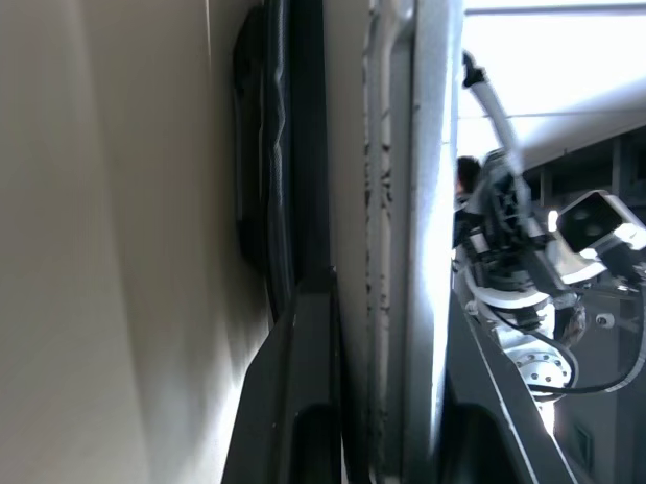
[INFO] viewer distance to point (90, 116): 0.081 metres
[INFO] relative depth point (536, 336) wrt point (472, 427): 0.266 metres
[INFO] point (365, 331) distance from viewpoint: 0.059 metres
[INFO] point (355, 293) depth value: 0.064 metres
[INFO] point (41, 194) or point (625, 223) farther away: point (625, 223)
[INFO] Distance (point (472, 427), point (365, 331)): 0.022 metres
